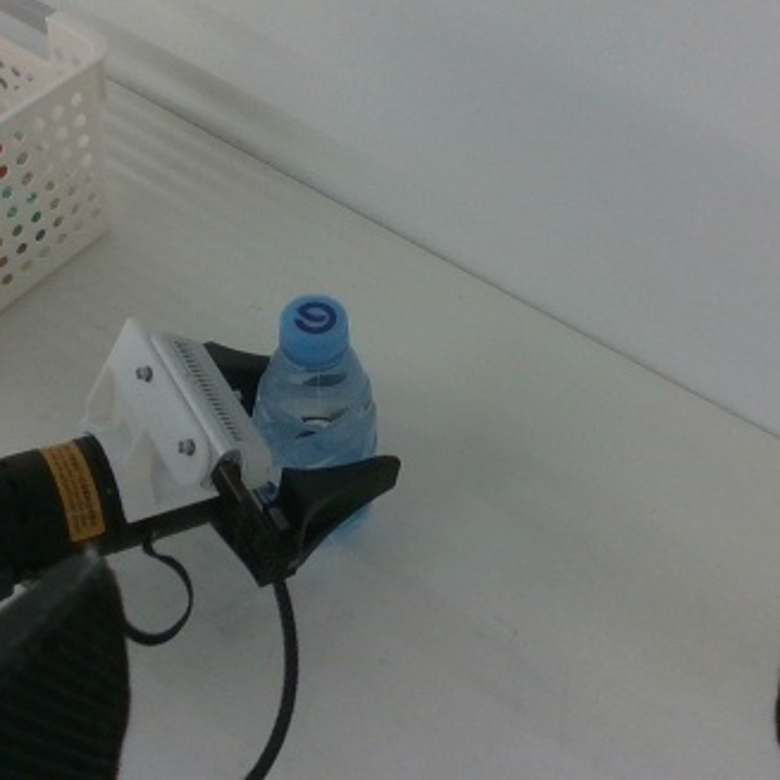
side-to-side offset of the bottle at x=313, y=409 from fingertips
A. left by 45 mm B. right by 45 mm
A.
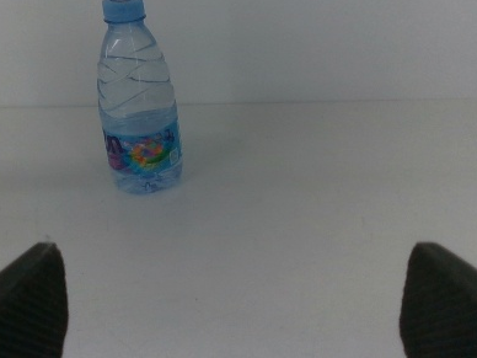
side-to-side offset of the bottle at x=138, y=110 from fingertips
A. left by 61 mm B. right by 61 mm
A.
